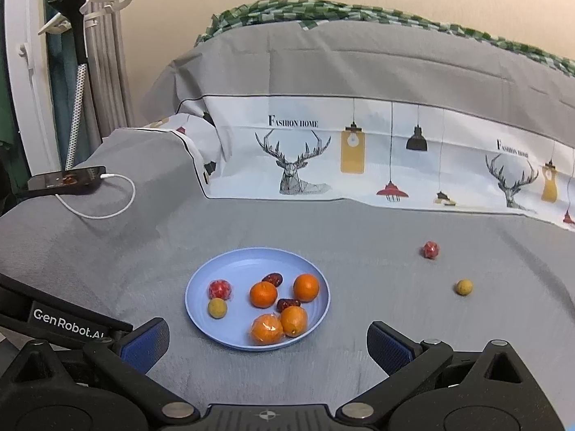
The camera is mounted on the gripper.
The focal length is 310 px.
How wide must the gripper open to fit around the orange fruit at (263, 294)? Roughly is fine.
The orange fruit at (263, 294): about 37 millimeters.
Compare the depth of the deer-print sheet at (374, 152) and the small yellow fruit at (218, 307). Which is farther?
That would be the deer-print sheet.
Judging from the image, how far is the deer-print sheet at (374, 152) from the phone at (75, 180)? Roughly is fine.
It comes to 656 millimeters.
